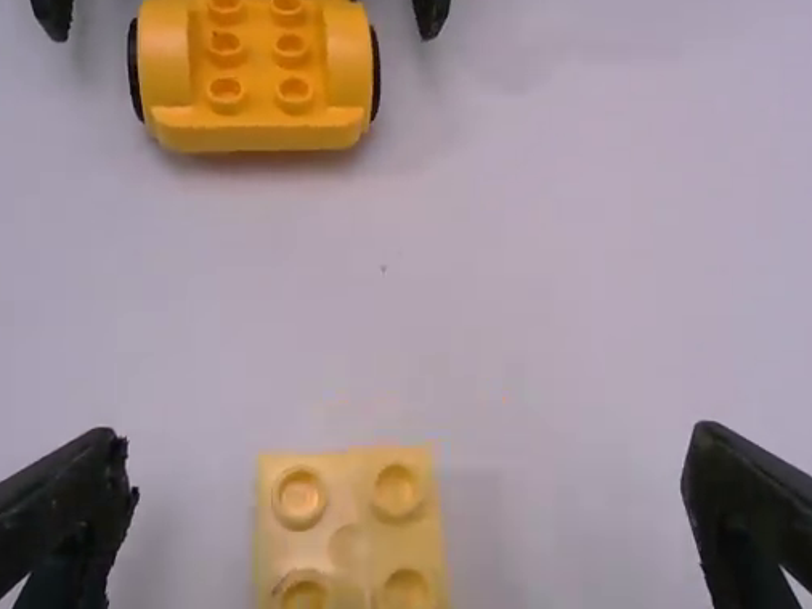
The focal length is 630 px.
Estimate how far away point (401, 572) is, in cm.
10.1
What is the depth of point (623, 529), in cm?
13.0
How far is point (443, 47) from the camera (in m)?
0.204
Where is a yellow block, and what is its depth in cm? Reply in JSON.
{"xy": [349, 489], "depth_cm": 10.7}
